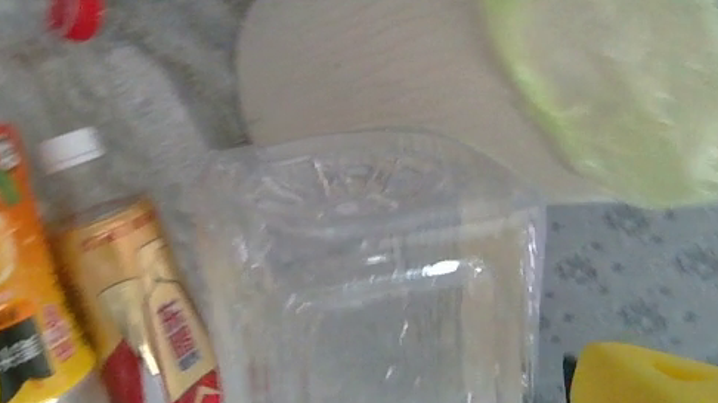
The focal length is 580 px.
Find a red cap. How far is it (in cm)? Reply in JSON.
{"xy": [79, 8], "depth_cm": 30.7}
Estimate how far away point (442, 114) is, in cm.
34.8
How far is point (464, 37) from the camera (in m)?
0.320
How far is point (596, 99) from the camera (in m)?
0.287
